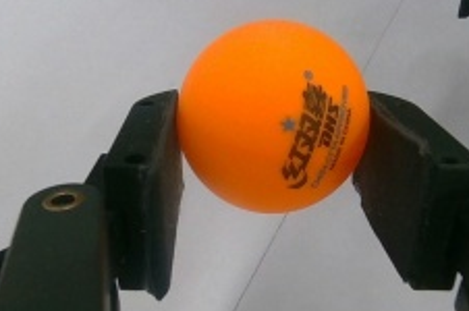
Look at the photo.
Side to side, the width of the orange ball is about 34 mm.
